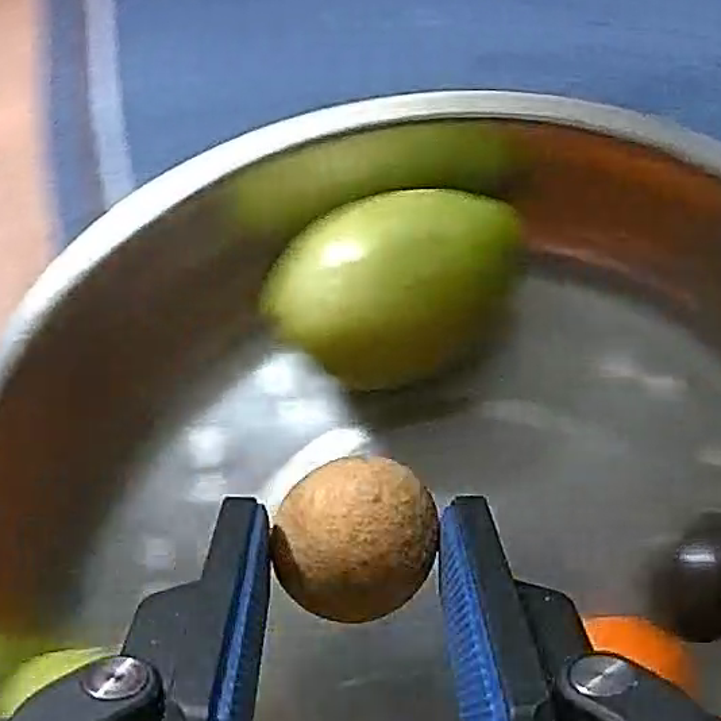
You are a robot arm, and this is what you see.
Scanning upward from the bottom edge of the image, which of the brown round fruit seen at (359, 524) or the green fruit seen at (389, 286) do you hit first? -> the brown round fruit
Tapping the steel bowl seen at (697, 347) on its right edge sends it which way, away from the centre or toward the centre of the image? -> toward the centre
